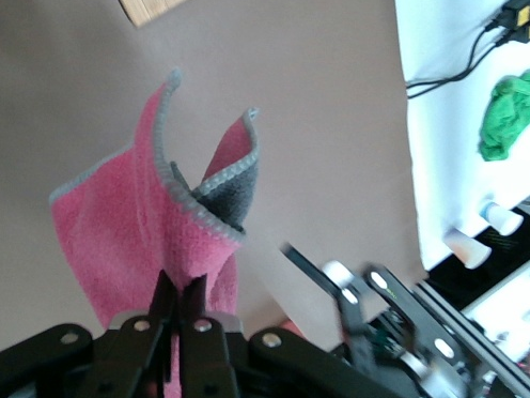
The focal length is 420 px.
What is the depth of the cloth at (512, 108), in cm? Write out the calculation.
Real size: about 19.9 cm
Edges: (494, 160), (526, 71)
Apparent size = sqrt((526 - 494)^2 + (160 - 71)^2) = 95 px
Distance = focal length * real size / apparent size = 420 * 19.9 / 95 = 88.0 cm
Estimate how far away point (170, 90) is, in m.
0.176
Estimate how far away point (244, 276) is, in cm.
79.4
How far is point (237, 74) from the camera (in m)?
0.549
